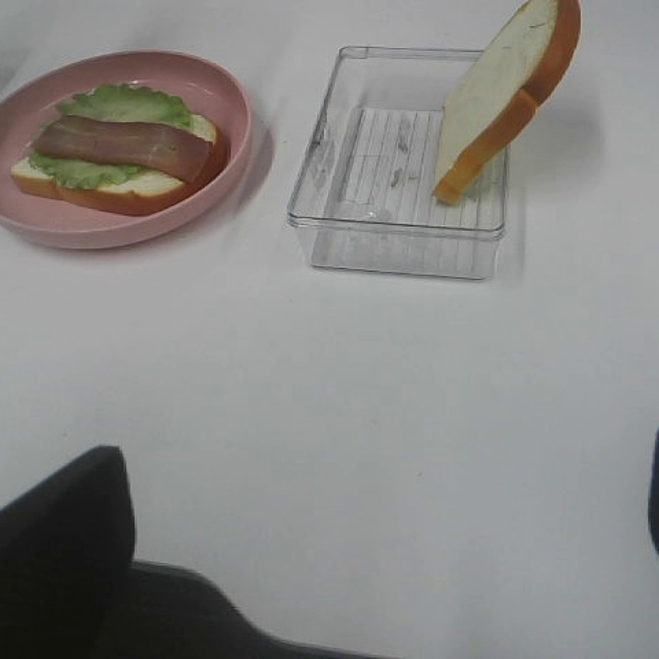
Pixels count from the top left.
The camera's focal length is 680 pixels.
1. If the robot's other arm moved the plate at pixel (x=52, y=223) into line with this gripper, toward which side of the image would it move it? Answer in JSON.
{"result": "right"}
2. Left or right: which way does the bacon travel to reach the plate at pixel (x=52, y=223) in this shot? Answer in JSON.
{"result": "left"}
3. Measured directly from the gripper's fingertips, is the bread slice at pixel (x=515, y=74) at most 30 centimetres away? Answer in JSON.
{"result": false}
